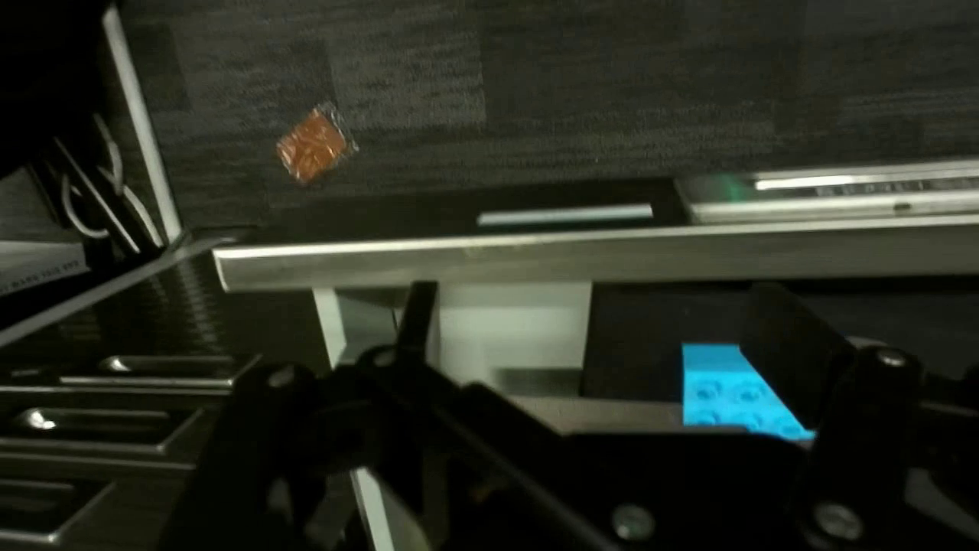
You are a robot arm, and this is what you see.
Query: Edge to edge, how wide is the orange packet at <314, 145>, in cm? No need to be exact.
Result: Something like 11 cm.
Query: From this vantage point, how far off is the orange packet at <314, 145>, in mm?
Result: Roughly 1151 mm.
